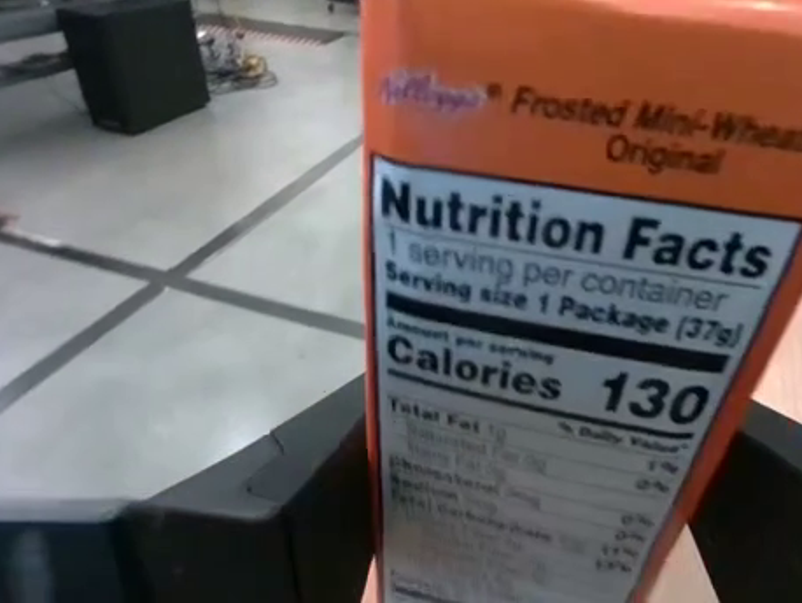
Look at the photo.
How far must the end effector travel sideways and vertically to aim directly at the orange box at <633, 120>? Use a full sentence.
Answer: The alignment correction needed for the orange box at <633, 120> in the end effector's frame is 0.003 m right and 0.053 m up.
